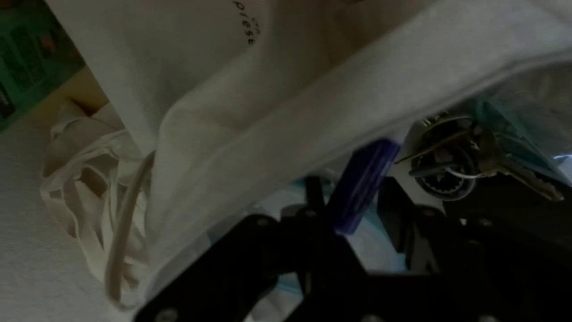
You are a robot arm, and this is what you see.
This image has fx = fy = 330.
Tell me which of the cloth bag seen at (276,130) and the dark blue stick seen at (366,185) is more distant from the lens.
the dark blue stick
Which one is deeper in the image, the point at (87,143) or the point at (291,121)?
the point at (87,143)
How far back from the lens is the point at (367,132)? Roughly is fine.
roughly 75 mm
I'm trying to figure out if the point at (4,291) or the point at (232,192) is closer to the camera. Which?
the point at (232,192)
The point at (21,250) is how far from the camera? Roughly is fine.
roughly 352 mm
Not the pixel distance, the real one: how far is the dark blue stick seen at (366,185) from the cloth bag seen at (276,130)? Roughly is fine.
roughly 71 mm
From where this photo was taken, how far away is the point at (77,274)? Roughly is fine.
roughly 383 mm
